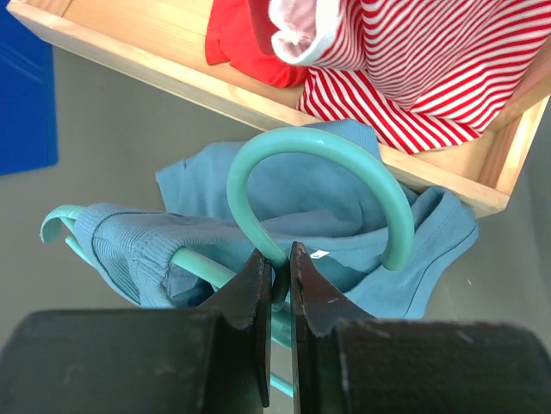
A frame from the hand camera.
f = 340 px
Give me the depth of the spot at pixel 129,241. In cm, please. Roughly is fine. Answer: 15 cm
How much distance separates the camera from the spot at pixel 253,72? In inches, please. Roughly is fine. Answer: 14 in
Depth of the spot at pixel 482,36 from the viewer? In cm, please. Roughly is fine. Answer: 26 cm
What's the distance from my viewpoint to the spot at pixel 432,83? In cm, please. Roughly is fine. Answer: 28 cm
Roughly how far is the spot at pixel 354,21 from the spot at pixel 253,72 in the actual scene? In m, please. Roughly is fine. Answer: 0.23 m
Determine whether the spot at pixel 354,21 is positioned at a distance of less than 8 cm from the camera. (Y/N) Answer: N
